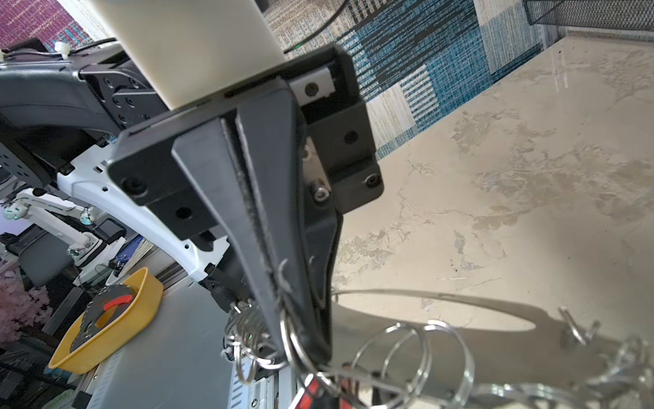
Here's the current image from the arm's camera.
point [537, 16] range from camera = 60.9 cm
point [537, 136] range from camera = 45.4 cm
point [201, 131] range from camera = 11.0 cm
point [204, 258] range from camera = 42.4 cm
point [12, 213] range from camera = 109.7 cm
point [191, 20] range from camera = 10.4 cm
